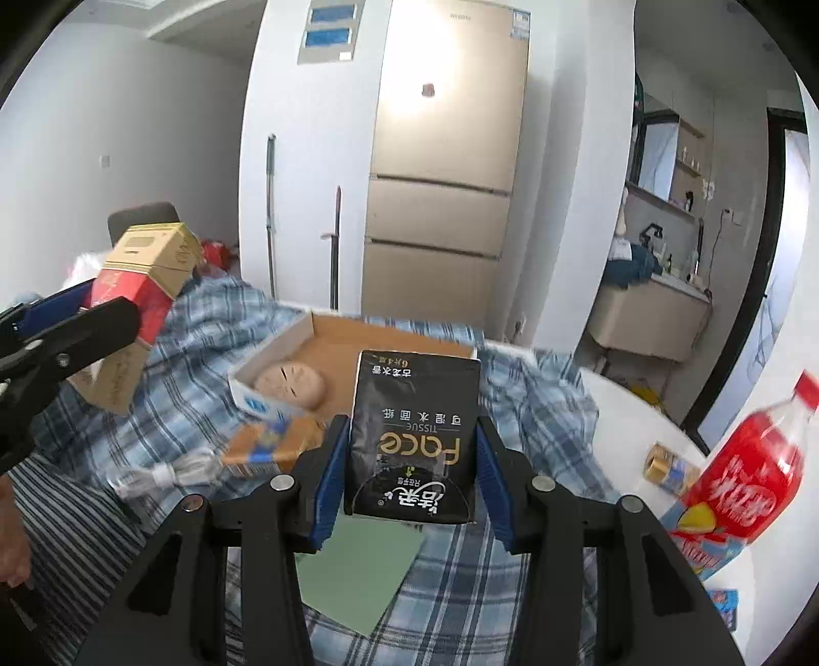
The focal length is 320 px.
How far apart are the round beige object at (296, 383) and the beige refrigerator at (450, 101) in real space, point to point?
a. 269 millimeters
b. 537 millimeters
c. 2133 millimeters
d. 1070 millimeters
d
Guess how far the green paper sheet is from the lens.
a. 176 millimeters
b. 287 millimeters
a
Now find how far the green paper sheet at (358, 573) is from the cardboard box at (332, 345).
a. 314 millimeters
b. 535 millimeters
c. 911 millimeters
a
